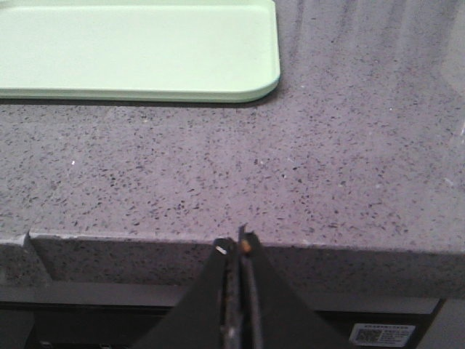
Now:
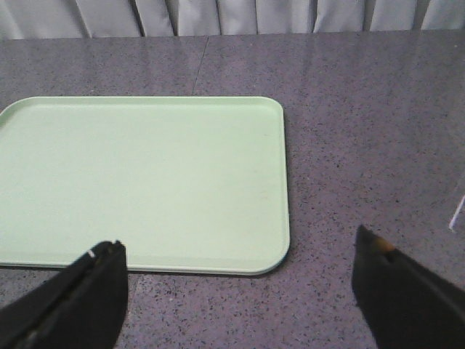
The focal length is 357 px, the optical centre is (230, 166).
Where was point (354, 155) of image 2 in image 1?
[349, 35]
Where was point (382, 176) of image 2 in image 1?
[379, 46]
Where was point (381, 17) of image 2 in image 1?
out of view
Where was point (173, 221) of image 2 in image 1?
[153, 72]
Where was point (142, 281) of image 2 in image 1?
[114, 110]
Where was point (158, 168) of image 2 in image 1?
[139, 41]
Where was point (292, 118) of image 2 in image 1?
[284, 16]
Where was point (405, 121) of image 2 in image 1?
[400, 16]
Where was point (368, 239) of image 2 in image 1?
on the gripper
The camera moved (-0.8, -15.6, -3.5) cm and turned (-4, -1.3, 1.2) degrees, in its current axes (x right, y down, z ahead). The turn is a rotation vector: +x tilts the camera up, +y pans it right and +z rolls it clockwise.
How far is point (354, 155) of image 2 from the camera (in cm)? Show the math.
Same point in image 1: (349, 35)
Lens distortion: small
Corrected for the turn = (349, 35) rotated by (4, 1.3, -1.2) degrees = (359, 2)
Disparity in y = 2 − 155 = -153 px
Pixels from centre = 2 − 166 = -164 px
Depth = (focal length × move down − pixels from centre × move ahead) ÷ disparity = (357 × (-15.6) − (-164) × (-3.5)) ÷ (-153) = (-5569.2 − 574) ÷ (-153) = -6143.2 ÷ (-153) = 40.2 cm
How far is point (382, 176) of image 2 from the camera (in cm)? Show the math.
Same point in image 1: (379, 46)
Lens distortion: small
Corrected for the turn = (379, 46) rotated by (4, 1.3, -1.2) degrees = (390, 13)
Disparity in y = 13 − 176 = -163 px
Pixels from centre = 13 − 166 = -153 px
Depth = (focal length × move down − pixels from centre × move ahead) ÷ disparity = (357 × (-15.6) − (-153) × (-3.5)) ÷ (-163) = (-5569.2 − 535.5) ÷ (-163) = -6104.7 ÷ (-163) = 37.5 cm
